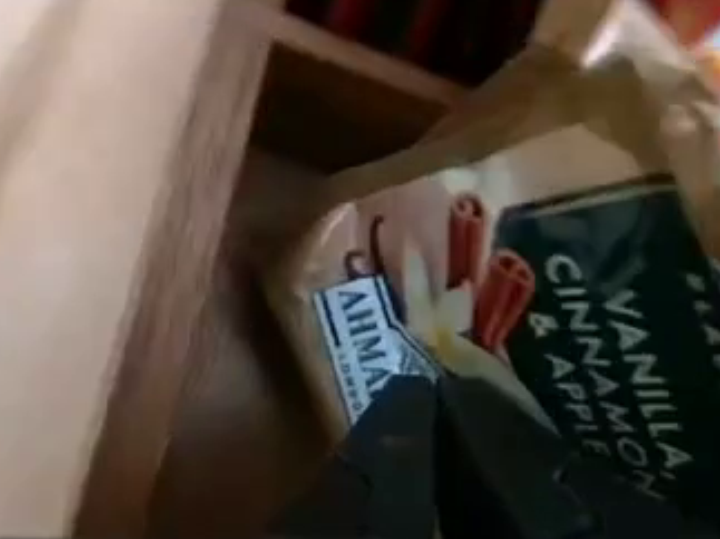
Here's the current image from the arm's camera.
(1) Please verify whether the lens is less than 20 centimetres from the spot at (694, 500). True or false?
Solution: true
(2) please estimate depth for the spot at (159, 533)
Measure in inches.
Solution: 4.8
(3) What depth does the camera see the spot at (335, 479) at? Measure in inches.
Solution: 2.7
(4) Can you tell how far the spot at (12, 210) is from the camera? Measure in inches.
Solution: 4.8
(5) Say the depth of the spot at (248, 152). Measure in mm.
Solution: 139
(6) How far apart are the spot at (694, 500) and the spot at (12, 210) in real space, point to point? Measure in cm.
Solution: 11.5
